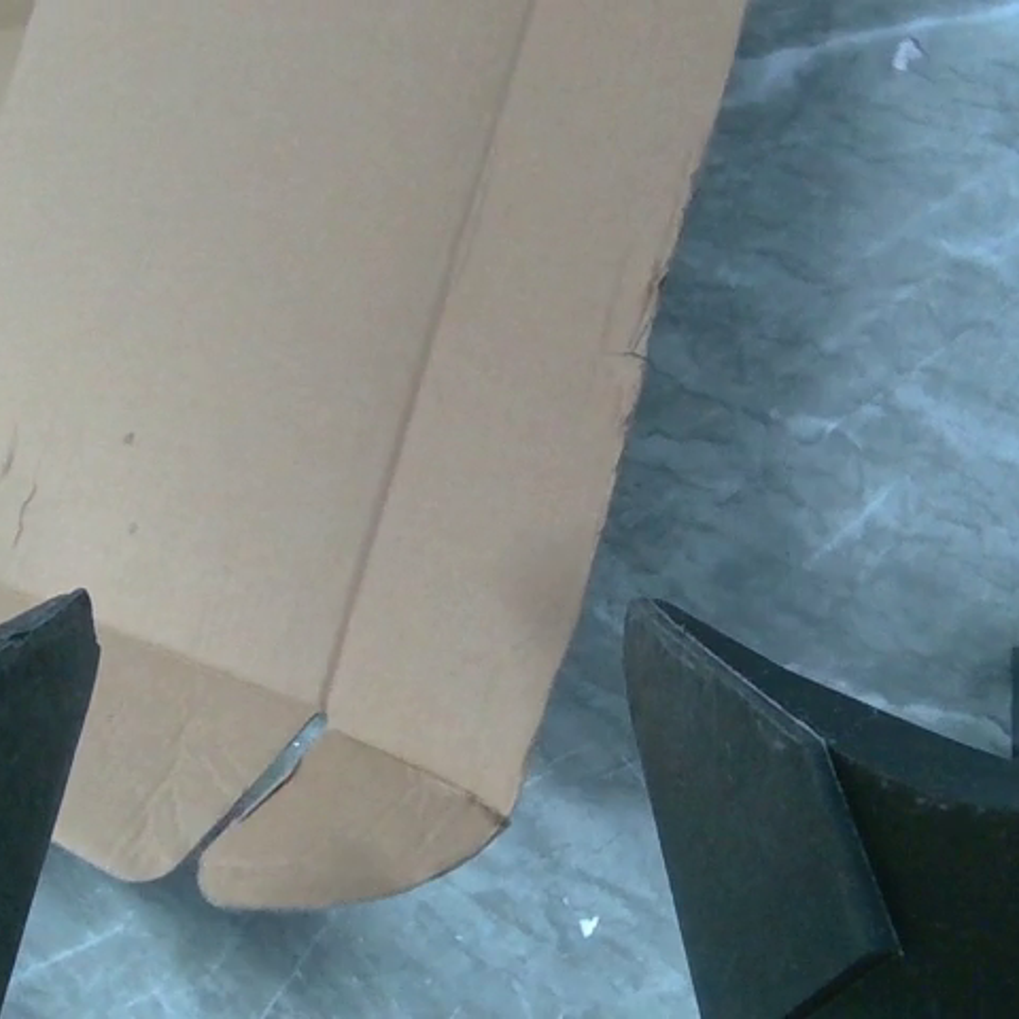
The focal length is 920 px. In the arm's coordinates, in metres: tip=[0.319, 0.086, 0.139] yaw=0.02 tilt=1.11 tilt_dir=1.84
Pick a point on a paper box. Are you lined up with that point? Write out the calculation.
Paper box: pixel (168, 285)
Going straight down, the gripper lands at: (499, 635)
Gap right in the image ≈ -0.102 m
Gap up in the image ≈ 0.104 m
Image right, in the arm's axes = (cos(yaw), sin(yaw)) = (cos(0.02), sin(0.02)) = (1.000, 0.020)
Image up, in the arm's axes = (-sin(yaw), cos(yaw)) = (-0.020, 1.000)
Move = gap right × image right + gap up × image up = -0.102 × (1.000, 0.020) + 0.104 × (-0.020, 1.000) = (-0.104, 0.102) m
Goal = tip + move = (0.319, 0.086) + (-0.104, 0.102) = (0.215, 0.188) m
Distance to move = √((-0.104)² + 0.102²) = 0.146 m
Lined up (within 0.02 m)? 0.146 ≥ 0.02, so no
